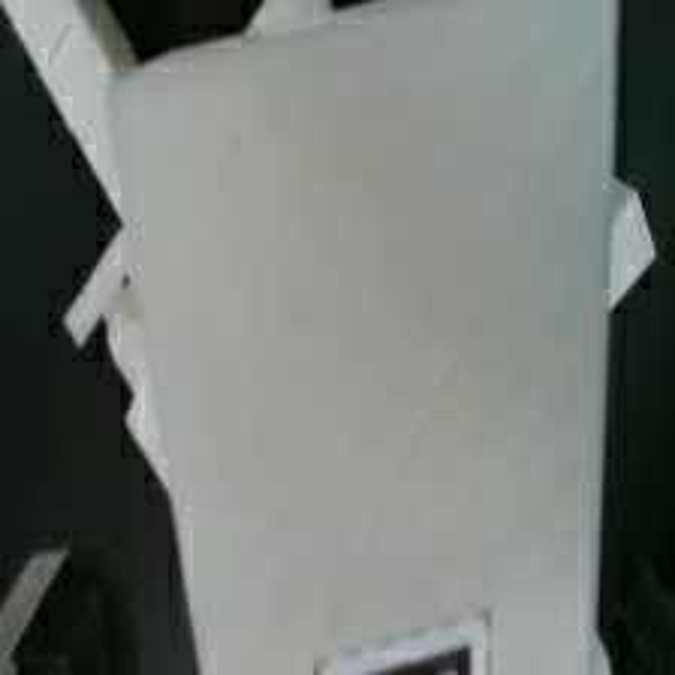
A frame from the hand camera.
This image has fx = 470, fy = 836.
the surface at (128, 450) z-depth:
0.24 m
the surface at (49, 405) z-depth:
0.23 m
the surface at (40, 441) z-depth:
0.24 m
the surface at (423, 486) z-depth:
0.06 m
